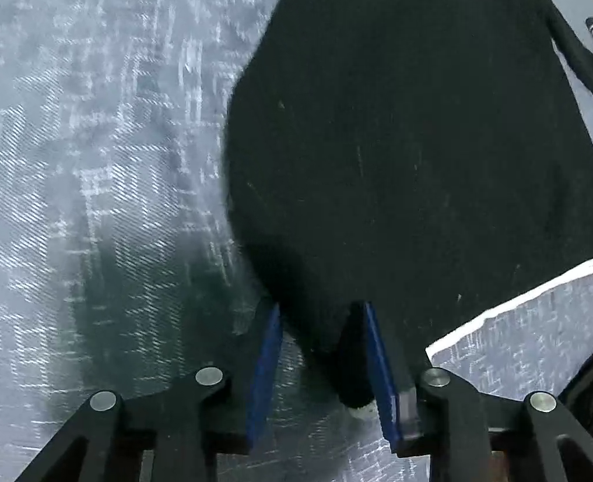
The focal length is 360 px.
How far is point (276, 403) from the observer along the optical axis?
0.139 meters

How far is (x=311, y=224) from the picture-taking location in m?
0.158

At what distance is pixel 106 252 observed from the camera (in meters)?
0.123

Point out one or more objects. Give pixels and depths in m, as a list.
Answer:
- bed (29,107): 0.115 m

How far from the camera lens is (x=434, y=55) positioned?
0.215 m

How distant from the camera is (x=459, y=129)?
0.212 metres

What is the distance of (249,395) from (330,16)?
0.206 m

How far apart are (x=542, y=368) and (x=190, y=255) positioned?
26.0 centimetres

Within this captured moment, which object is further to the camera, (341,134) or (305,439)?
(341,134)

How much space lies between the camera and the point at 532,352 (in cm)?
21.3

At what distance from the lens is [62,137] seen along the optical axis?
12.2cm

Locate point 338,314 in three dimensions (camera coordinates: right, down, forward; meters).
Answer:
(0.018, 0.032, 0.153)

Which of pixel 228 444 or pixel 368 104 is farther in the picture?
pixel 368 104

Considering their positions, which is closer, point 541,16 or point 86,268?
point 86,268

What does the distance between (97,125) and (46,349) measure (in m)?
0.092

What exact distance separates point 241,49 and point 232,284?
11.9 centimetres

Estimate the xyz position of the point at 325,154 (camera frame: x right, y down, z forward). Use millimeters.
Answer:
(14, -42, 169)

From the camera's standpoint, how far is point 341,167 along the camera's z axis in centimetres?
17.0
